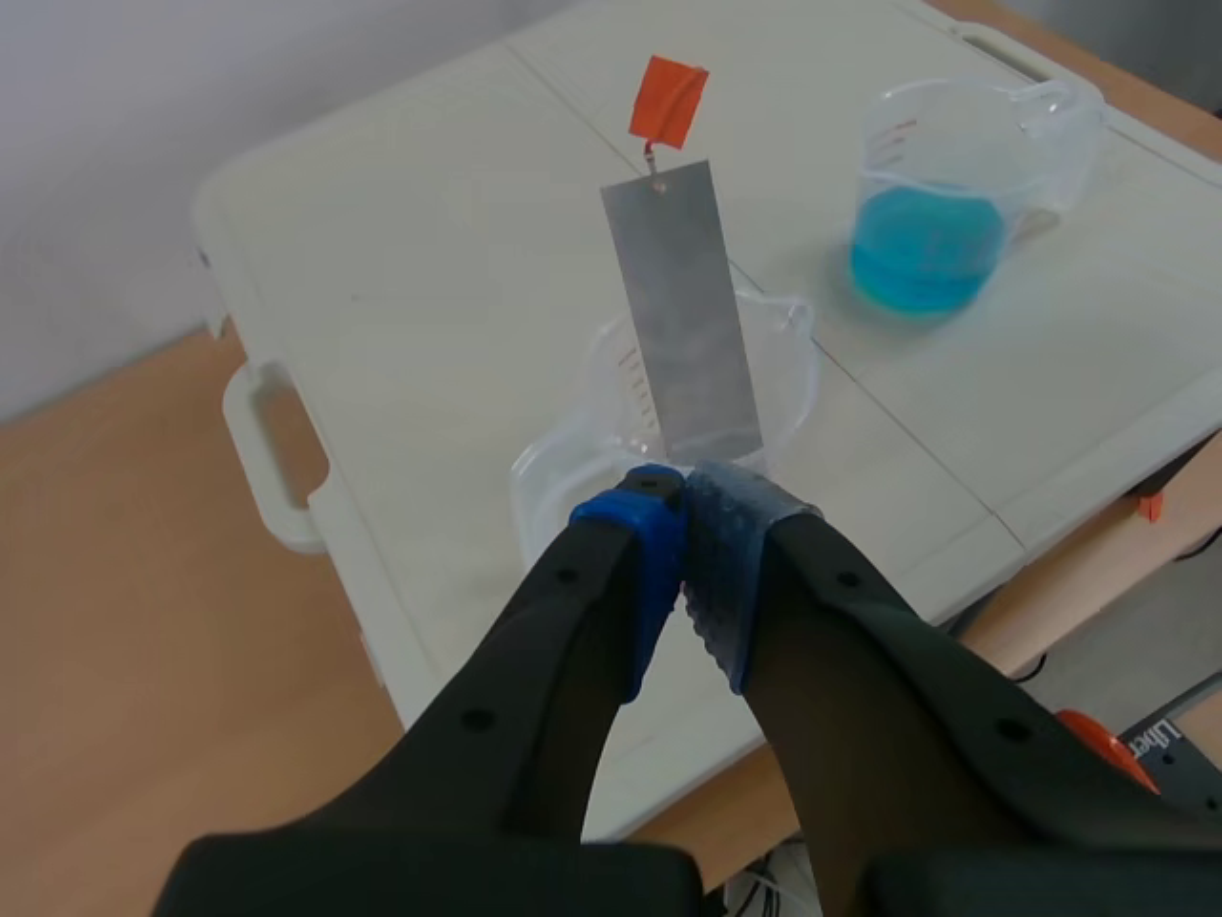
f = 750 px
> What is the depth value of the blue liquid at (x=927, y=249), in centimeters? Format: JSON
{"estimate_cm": 36.0}
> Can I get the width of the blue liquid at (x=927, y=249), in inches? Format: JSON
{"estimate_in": 2.8}
